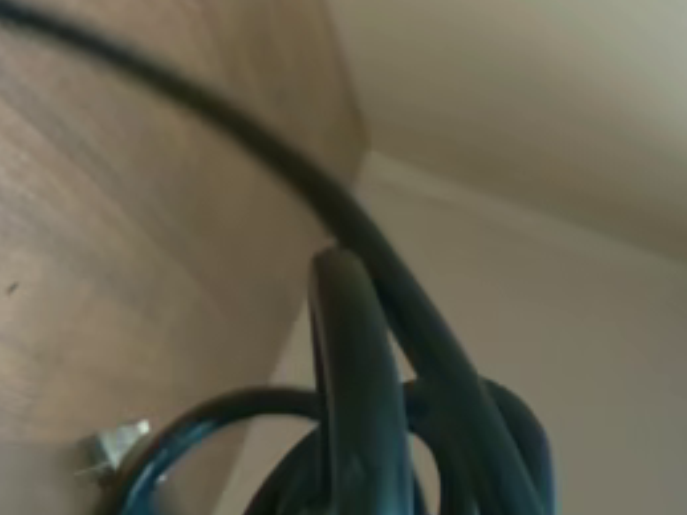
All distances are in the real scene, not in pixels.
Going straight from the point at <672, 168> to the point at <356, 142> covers 14 inches.
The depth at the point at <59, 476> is 22 inches.
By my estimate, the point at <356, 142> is 37 inches from the camera.
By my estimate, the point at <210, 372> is 30 inches from the camera.
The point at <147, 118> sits 20 inches from the camera.
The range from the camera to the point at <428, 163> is 38 inches.
